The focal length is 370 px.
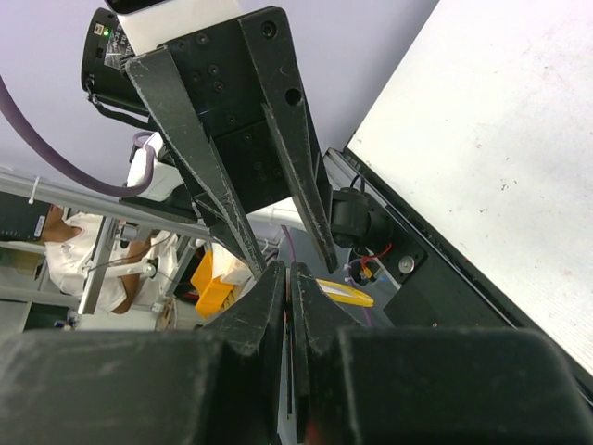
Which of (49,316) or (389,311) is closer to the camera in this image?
(389,311)

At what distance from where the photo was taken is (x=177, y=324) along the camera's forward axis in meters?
2.661

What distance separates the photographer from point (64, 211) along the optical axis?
1.466 metres

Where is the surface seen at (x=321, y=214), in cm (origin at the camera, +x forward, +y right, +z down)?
(16.0, 1.2, -0.3)

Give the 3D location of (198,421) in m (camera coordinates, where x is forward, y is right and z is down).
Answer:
(0.030, -0.008, 0.017)

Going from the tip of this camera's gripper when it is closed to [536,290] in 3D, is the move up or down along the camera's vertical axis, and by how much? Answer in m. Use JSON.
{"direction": "down", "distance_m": 0.066}

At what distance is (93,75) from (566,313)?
0.512 metres

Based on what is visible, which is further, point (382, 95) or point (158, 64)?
point (382, 95)

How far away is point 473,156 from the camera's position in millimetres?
554

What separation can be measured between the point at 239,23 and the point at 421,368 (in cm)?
17.2

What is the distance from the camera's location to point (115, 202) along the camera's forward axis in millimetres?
721

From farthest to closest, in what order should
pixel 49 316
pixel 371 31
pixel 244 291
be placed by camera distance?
pixel 49 316, pixel 244 291, pixel 371 31

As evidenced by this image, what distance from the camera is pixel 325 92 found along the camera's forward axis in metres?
0.779

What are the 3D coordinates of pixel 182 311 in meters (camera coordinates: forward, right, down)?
(2.742, -0.848, 0.683)

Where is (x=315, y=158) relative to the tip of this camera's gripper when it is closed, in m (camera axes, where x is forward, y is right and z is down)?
(0.051, 0.014, -0.053)

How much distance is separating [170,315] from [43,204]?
2098mm

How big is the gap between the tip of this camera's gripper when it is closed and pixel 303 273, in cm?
2.6

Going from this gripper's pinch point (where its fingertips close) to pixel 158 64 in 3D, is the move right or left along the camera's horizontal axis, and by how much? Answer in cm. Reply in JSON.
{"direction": "left", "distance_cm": 5.7}

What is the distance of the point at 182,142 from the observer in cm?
16.7

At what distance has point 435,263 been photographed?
558 millimetres

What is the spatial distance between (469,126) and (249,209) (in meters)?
0.487

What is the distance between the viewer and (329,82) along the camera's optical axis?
30.24 inches

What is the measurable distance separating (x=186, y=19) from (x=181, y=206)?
0.408 m

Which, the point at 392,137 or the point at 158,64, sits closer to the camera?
the point at 158,64

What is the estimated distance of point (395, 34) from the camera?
0.751m

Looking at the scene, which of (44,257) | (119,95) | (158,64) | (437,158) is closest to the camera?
(158,64)

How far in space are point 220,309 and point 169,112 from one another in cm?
101.4
